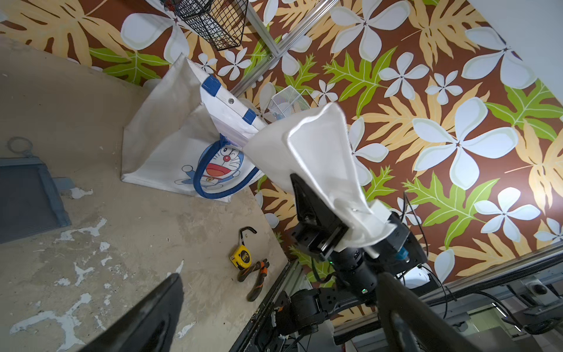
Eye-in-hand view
| the canvas bag at (190, 128) offset from fingertips along pointing direction | 31 cm |
| hand lateral shift for the canvas bag at (190, 128) | left 17 cm |
